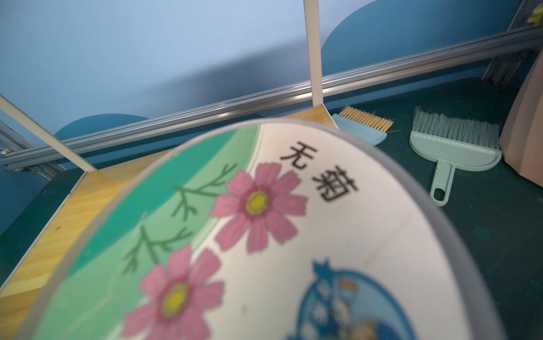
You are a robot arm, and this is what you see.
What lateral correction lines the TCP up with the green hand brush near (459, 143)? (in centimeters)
Right by 31.5 cm.
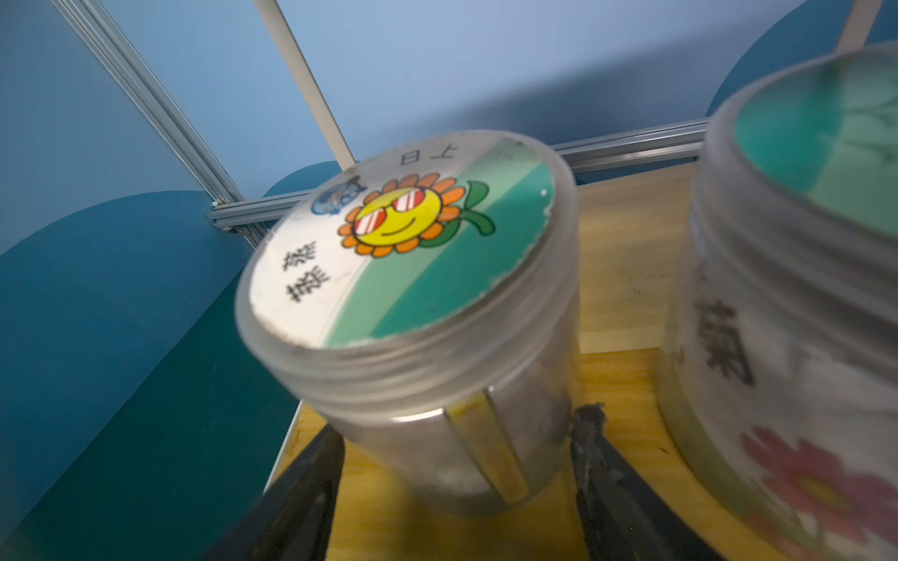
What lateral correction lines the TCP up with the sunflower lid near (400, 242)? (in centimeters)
Left by 1.1 cm.
